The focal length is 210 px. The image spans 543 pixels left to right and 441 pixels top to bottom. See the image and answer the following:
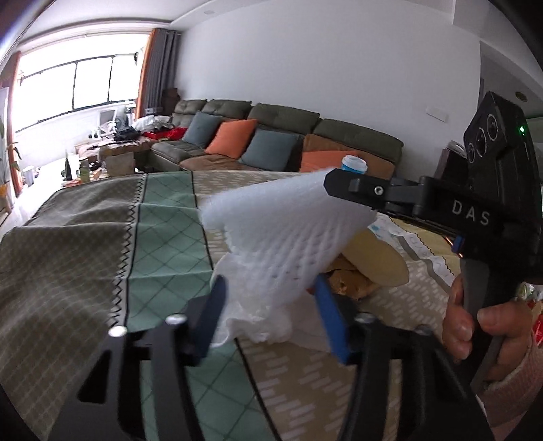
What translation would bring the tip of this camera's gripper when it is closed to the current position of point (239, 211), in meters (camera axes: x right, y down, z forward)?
(-0.022, -0.044, 0.009)

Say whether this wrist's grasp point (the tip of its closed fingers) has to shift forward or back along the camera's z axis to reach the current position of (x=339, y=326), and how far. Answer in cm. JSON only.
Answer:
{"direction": "back", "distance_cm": 5.7}

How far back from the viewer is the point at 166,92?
253.8 centimetres

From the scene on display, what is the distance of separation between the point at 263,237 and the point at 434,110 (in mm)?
1787

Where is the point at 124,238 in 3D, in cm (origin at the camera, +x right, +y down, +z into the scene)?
(-15.1, 1.4, 17.4)

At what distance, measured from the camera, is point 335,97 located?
146.9 centimetres

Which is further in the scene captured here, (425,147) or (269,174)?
(425,147)

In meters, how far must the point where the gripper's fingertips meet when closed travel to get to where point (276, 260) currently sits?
0.013

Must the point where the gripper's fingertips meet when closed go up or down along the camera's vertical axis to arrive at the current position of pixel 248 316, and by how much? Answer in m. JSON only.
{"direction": "down", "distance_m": 0.025}

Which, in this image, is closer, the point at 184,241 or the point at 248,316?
the point at 248,316

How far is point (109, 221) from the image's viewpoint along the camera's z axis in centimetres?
18.3

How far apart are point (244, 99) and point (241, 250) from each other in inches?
92.00

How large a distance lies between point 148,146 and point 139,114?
145.0 centimetres

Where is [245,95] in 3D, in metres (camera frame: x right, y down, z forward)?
(-0.304, -1.428, 1.973)

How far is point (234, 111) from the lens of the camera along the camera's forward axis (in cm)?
186.5

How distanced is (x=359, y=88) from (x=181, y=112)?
219.0cm

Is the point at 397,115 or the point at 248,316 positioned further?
the point at 397,115

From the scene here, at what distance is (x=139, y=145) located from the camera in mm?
1744

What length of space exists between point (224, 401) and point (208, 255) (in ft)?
0.429

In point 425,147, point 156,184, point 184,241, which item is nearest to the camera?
point 184,241

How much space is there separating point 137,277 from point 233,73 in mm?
2608

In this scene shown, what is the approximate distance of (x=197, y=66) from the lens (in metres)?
2.262

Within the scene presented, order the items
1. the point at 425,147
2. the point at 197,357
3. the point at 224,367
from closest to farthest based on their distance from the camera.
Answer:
the point at 197,357 < the point at 224,367 < the point at 425,147

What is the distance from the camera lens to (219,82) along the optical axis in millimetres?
2125

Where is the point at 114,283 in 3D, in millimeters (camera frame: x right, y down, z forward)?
(-131, 48, 131)

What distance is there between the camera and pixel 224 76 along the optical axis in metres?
2.056

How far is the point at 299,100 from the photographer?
1.658 m
